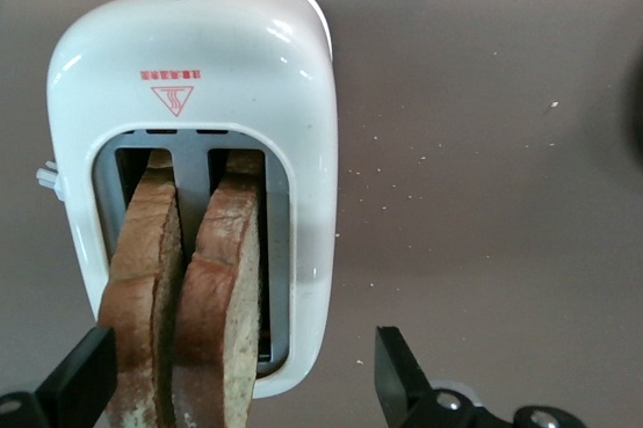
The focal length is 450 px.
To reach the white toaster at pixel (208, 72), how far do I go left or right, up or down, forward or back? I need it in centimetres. left by 1.6 cm / up by 9.8 cm / forward by 2.1 cm
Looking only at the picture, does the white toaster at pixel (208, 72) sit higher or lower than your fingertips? higher
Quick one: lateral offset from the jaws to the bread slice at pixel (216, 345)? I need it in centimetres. left by 1.0 cm
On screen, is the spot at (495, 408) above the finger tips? no
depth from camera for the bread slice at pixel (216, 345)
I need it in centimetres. 15.3 cm
